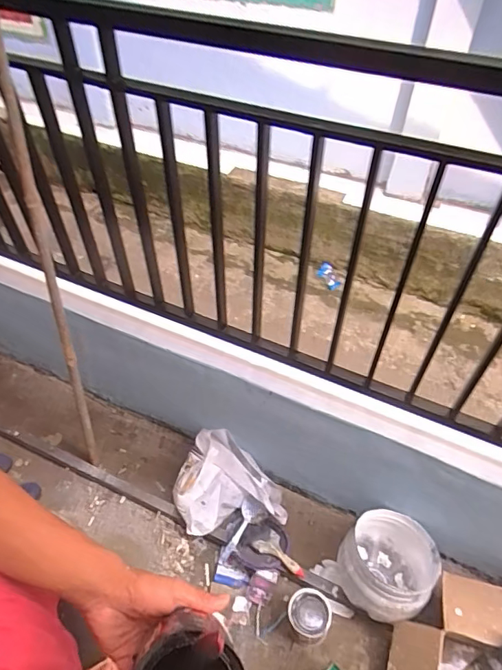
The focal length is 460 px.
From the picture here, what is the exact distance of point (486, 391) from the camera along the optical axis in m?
1.93

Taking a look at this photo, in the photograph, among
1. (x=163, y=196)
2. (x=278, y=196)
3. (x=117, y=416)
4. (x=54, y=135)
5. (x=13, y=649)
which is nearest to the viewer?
(x=13, y=649)

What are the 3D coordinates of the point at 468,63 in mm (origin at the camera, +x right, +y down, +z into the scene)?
(283, -352, 594)

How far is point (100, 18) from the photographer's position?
801 millimetres

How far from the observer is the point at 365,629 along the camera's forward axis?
1238mm

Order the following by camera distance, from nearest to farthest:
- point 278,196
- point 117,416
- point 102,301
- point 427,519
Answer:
point 427,519
point 102,301
point 117,416
point 278,196

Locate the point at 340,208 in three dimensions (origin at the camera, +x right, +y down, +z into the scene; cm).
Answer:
(43.7, -61.4, 222.6)

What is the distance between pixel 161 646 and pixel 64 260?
3.817ft

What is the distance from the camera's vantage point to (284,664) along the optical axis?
1.19 meters

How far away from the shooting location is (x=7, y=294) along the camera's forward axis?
165.9 cm

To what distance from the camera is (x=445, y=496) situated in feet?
3.74

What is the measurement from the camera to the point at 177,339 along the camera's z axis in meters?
1.34

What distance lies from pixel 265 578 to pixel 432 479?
0.55 metres

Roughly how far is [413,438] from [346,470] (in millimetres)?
236

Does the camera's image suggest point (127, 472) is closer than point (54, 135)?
No

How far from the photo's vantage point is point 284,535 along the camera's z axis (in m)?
1.40

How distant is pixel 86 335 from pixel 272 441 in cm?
67.7

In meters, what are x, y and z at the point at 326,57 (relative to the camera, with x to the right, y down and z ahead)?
(0.109, -0.399, 0.658)

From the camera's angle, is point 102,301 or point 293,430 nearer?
point 293,430

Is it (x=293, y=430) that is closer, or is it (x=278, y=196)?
(x=293, y=430)

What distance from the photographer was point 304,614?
45.28 inches

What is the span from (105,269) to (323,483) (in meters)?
0.90

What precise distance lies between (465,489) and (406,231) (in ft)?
4.34
